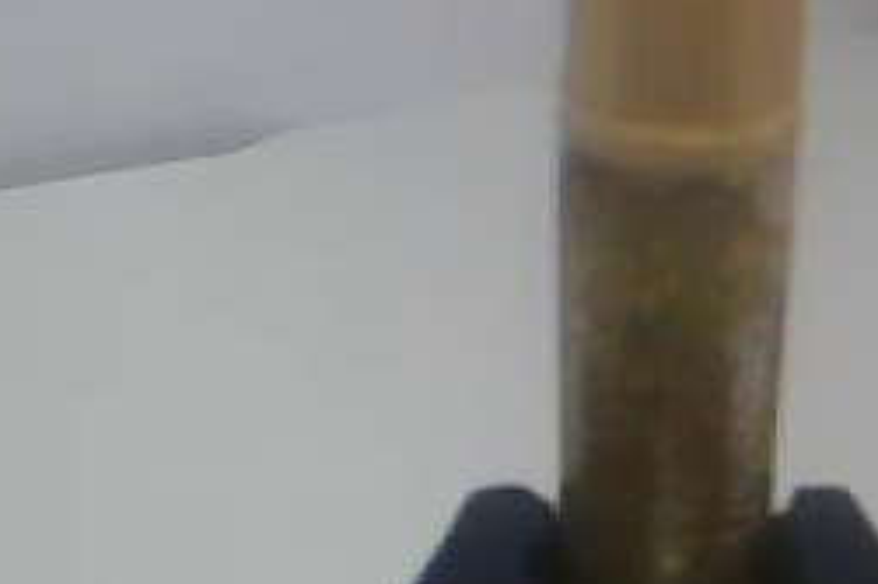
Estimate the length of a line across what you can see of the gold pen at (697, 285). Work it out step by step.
Real size ~ 1.4 cm
Edge pixels: (562, 283), (789, 288)
Apparent size = sqrt((789 - 562)**2 + (288 - 283)**2) = 227 px
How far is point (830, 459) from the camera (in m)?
0.62
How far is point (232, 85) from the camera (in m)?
0.94
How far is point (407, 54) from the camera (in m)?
0.98
